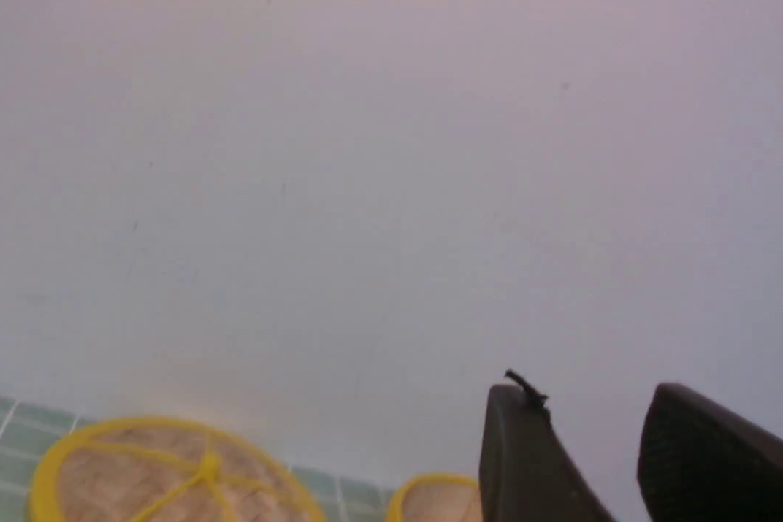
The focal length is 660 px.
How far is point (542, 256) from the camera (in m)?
0.594
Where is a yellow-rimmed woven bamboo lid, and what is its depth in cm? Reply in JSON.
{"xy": [137, 469], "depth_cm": 46.7}
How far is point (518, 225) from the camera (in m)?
0.577
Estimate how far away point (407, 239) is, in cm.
56.4
